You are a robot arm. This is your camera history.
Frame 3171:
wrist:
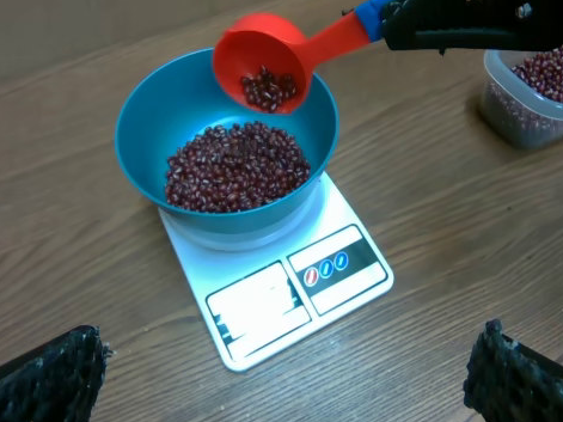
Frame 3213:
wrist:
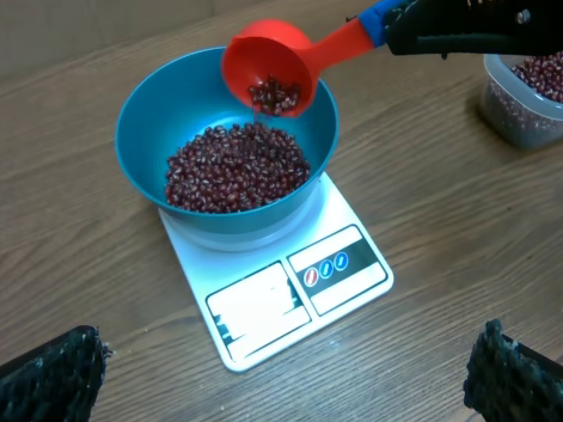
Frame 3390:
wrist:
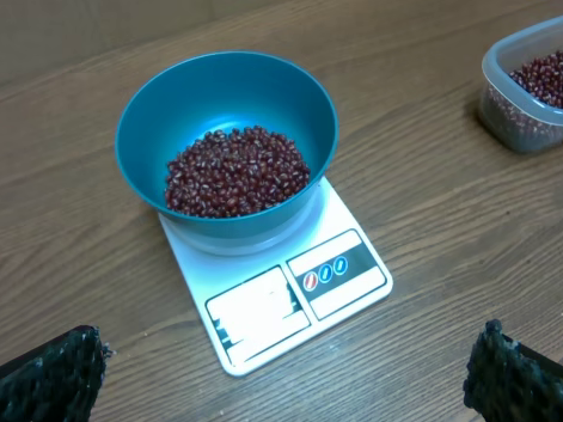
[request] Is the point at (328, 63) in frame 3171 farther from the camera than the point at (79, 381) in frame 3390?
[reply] Yes.
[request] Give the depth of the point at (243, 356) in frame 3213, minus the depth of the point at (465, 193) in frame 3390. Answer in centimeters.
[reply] -8.8 cm.
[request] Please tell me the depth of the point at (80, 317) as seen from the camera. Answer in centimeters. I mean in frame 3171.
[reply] 32.6 cm.
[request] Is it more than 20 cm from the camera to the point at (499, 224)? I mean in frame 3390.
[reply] Yes.
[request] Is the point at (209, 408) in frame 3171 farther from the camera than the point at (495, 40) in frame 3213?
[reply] Yes.
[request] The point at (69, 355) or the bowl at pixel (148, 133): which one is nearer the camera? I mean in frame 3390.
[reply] The point at (69, 355).
